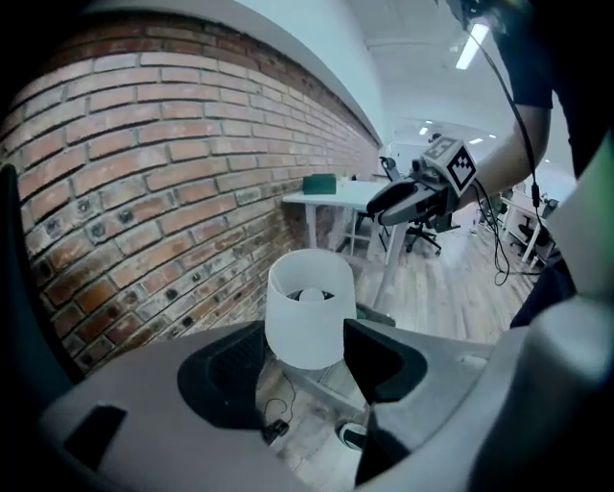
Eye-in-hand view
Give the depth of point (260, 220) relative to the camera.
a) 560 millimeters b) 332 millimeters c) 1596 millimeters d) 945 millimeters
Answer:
a
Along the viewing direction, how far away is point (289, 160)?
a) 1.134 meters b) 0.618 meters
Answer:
b
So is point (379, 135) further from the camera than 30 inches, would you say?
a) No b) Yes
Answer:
b
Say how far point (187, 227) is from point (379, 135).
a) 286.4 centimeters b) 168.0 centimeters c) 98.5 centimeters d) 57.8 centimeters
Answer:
a
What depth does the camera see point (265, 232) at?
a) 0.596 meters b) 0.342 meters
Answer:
a
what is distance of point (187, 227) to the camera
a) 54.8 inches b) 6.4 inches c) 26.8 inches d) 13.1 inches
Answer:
d
